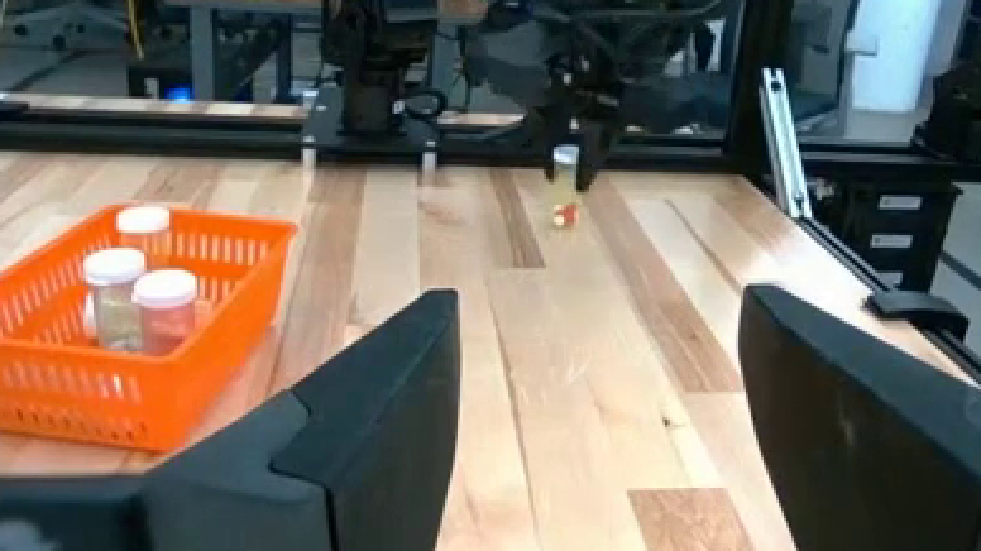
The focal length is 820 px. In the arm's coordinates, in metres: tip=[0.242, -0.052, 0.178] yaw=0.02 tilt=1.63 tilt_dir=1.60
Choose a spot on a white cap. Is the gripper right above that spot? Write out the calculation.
White cap: at (115, 266)
Where the gripper would land: below the image
Error right in the image ≈ -0.193 m
Error up in the image ≈ 0.248 m
Image right, in the arm's axes = (cos(yaw), sin(yaw)) = (cos(0.02), sin(0.02)) = (1.000, 0.020)
Image up, in the arm's axes = (-sin(yaw), cos(yaw)) = (-0.020, 1.000)
Move = error right × image right + error up × image up = -0.193 × (1.000, 0.020) + 0.248 × (-0.020, 1.000) = (-0.198, 0.244) m
Target = tip + move = (0.242, -0.052) + (-0.198, 0.244) = (0.044, 0.192) m
Distance to move = √((-0.198)² + 0.244²) = 0.314 m
Lined up (within 0.02 m)? 0.314 ≥ 0.02, so no
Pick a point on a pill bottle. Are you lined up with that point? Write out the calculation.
Pill bottle: at (142, 223)
Where the gripper would land: below the image
Error right in the image ≈ -0.203 m
Error up in the image ≈ 0.296 m
Image right, in the arm's axes = (cos(yaw), sin(yaw)) = (cos(0.02), sin(0.02)) = (1.000, 0.020)
Image up, in the arm's axes = (-sin(yaw), cos(yaw)) = (-0.020, 1.000)
Move = error right × image right + error up × image up = -0.203 × (1.000, 0.020) + 0.296 × (-0.020, 1.000) = (-0.209, 0.292) m
Target = tip + move = (0.242, -0.052) + (-0.209, 0.292) = (0.033, 0.240) m
Distance to move = √((-0.209)² + 0.292²) = 0.359 m
Lined up (within 0.02 m)? 0.359 ≥ 0.02, so no
